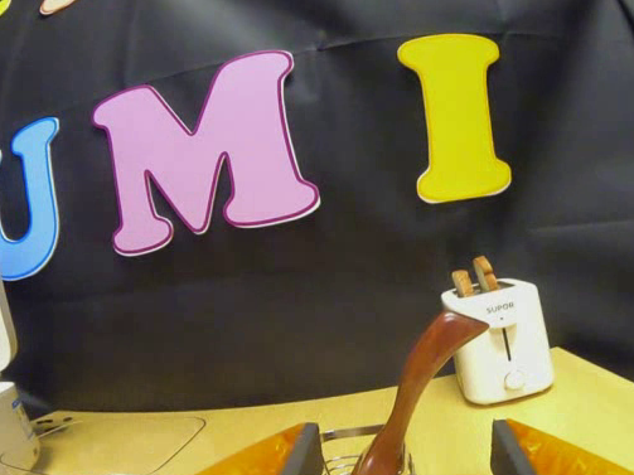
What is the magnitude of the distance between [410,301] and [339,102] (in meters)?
0.39

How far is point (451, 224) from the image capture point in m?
0.63

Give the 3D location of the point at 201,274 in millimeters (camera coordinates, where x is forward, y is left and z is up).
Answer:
(660, 198, -67)

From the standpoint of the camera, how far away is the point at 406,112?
61.2 centimetres

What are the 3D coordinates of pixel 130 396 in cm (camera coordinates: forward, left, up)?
(71.0, 40.2, -35.5)

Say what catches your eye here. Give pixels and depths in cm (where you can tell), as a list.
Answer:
- toaster [499,355]: 43.9 cm
- wooden spoon [415,393]

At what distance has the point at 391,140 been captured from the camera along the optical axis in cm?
62.0

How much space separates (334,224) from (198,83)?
0.36m

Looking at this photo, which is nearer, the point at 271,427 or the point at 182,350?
the point at 271,427

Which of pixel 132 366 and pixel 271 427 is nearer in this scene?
pixel 271 427

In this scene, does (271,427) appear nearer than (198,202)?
Yes

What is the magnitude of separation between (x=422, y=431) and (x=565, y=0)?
85.7 centimetres

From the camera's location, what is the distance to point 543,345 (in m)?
0.43

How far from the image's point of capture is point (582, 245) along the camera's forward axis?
55.9 cm

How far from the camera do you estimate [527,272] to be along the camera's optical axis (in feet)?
2.02

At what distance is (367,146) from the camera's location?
623mm

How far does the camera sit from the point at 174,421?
658 mm

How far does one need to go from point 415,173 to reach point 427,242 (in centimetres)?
13.0
